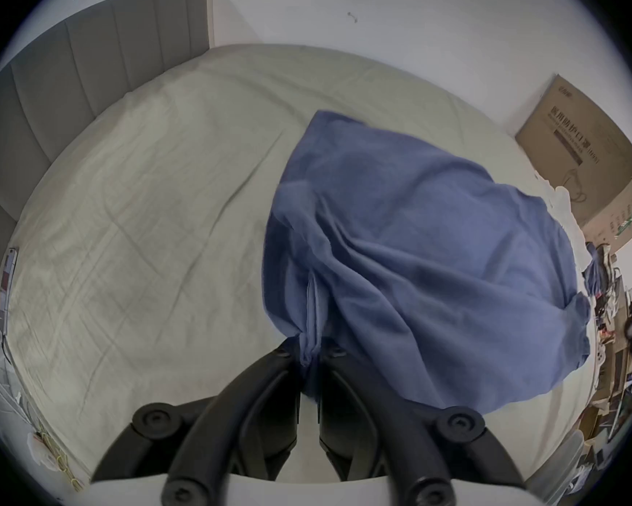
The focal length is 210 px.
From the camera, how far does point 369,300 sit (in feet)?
0.462

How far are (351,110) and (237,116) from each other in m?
0.167

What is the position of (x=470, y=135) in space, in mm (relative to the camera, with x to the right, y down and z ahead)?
(365, -273, 342)

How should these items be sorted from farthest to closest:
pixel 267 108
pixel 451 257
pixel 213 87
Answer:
pixel 213 87 > pixel 267 108 > pixel 451 257

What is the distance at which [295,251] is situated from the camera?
0.151 metres

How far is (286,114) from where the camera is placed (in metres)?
0.231

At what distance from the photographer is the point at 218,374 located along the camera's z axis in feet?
0.354

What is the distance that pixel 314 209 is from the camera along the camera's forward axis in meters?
0.166

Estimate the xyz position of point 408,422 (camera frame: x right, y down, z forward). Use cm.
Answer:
(2.8, 5.1, 4.4)

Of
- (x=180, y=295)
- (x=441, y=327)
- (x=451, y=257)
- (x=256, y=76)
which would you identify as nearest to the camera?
(x=180, y=295)

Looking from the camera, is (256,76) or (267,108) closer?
(267,108)

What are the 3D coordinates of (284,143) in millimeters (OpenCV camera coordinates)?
(-33, -120, 203)

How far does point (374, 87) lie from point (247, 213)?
0.423 metres

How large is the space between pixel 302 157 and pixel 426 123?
0.282 m

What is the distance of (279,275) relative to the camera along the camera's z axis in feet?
0.469

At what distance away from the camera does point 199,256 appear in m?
0.139

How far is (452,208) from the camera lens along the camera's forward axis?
0.196m

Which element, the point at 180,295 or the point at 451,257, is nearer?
the point at 180,295

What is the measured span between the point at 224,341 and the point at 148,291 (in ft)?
0.237

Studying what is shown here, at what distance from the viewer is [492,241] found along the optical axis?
0.188 metres

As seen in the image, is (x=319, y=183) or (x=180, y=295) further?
(x=319, y=183)

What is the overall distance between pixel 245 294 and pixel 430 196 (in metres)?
0.203

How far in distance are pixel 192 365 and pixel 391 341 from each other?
0.138 meters
